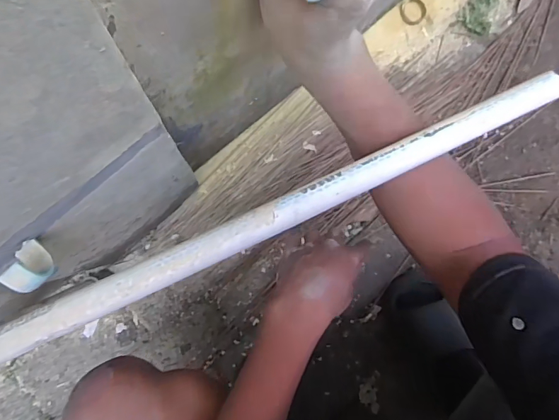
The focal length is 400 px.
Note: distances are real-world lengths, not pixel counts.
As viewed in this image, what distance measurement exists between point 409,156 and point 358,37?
0.10 m

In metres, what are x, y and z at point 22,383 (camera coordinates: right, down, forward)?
(-0.412, 0.276, 0.627)

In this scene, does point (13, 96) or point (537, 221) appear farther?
point (537, 221)

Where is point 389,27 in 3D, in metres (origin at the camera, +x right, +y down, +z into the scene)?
(0.204, -0.343, 0.748)

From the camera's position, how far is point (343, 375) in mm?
728

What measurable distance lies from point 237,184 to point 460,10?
0.54 metres

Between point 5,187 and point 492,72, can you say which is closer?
point 5,187

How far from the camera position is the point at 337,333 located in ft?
2.40

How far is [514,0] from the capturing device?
2.617ft

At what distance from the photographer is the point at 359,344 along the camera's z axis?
2.413 ft

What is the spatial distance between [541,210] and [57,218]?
0.83 metres

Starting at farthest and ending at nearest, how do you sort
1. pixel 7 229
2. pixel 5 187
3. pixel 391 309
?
1. pixel 391 309
2. pixel 7 229
3. pixel 5 187

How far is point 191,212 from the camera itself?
2.181 feet

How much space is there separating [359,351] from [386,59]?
1.746ft

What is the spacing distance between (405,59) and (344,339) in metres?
0.53

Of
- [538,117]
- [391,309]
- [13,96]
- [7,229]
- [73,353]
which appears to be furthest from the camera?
[538,117]

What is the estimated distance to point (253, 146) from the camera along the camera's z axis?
27.22 inches

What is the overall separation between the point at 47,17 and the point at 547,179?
35.09 inches

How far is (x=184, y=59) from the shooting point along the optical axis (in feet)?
0.91

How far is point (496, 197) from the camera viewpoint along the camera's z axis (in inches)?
31.14

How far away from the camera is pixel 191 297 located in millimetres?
691

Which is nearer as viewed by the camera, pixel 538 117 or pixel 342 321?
pixel 342 321

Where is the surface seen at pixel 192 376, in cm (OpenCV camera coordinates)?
(-9.0, 16.8, 41.6)
